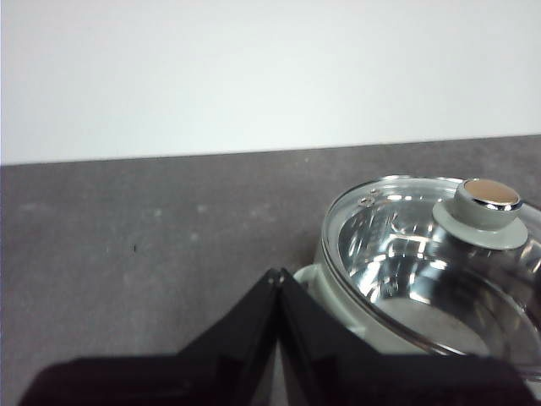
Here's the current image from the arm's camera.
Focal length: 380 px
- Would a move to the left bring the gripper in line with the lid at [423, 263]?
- No
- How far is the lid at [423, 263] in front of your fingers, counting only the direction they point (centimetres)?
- 25.0 cm
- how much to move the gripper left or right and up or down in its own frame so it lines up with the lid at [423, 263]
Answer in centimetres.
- 15.7 cm right and 13.3 cm down
